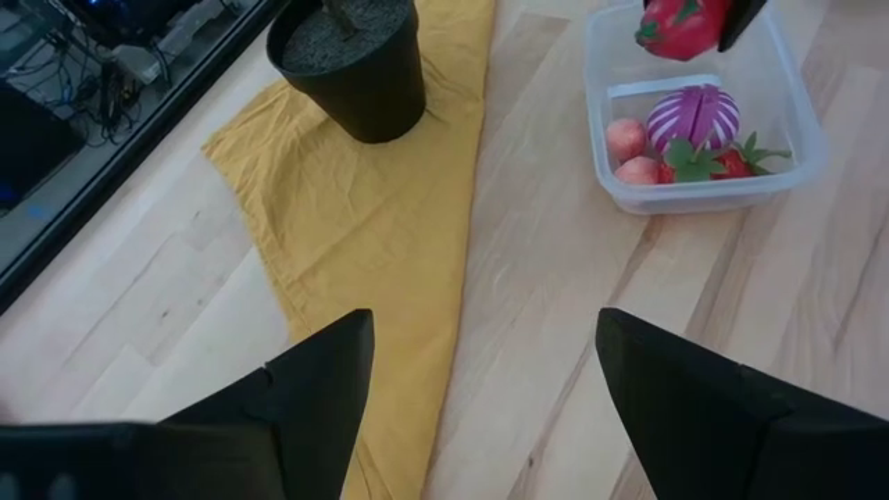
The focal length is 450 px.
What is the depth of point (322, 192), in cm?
39.0
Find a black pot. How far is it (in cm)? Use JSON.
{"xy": [368, 92], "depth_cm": 33.6}
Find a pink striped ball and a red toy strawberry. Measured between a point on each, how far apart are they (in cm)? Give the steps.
Pink striped ball: at (696, 110), depth ≈ 28.4 cm
Red toy strawberry: at (681, 27), depth ≈ 26.3 cm
Offset across the image ≈ 4.7 cm
Depth offset = 28.4 − 26.3 = 2.1 cm
Straight-line distance = √(offset across the image² + depth offset²) = √(4.7² + 2.1²) = 5.1 cm
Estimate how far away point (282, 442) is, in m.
0.061
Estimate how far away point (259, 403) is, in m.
0.063
